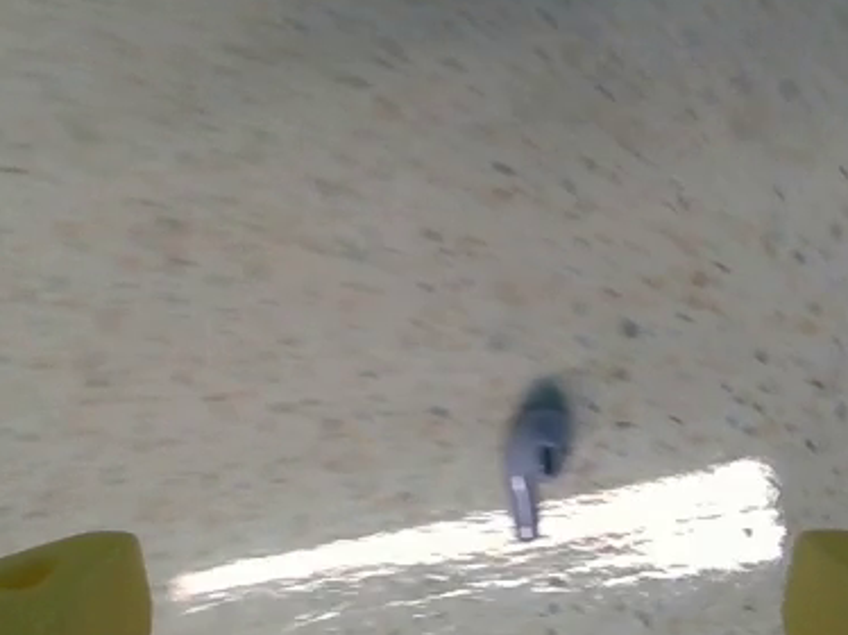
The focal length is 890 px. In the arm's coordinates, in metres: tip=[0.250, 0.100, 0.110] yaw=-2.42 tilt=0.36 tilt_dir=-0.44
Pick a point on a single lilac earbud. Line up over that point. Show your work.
Single lilac earbud: pixel (533, 454)
Going straight down, the gripper lands at: (533, 345)
Gap right in the image ≈ 0.001 m
Gap up in the image ≈ -0.022 m
Image right, in the arm's axes = (cos(yaw), sin(yaw)) = (cos(-2.42), sin(-2.42)) = (-0.751, -0.661)
Image up, in the arm's axes = (-sin(yaw), cos(yaw)) = (0.661, -0.751)
Move = gap right × image right + gap up × image up = 0.001 × (-0.751, -0.661) + (-0.022) × (0.661, -0.751) = (-0.015, 0.016) m
Goal = tip + move = (0.250, 0.100) + (-0.015, 0.016) = (0.235, 0.116) m
Distance to move = √((-0.015)² + 0.016²) = 0.022 m
Lined up to begin with (within 0.02 m)? 0.022 ≥ 0.02, so no
